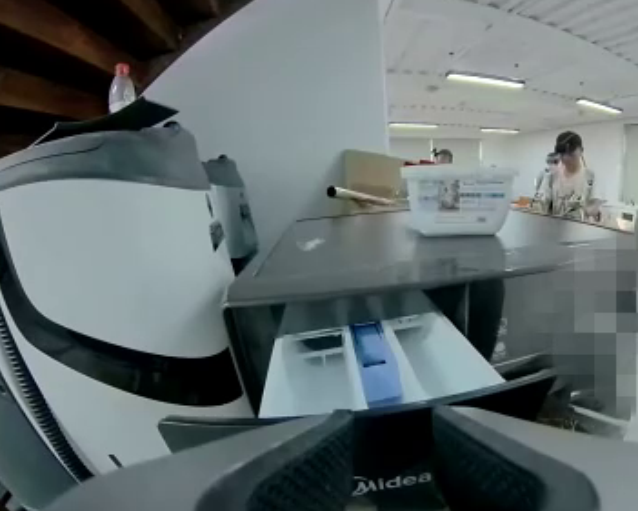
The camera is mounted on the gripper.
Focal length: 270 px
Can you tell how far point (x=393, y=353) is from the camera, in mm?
~208 mm.
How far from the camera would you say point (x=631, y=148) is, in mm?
~2602 mm.
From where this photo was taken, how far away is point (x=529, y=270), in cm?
~19.6 cm.
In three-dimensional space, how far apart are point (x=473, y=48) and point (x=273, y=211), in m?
~3.131 m.
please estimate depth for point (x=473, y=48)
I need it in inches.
~98.8 in.
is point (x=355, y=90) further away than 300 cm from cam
No.
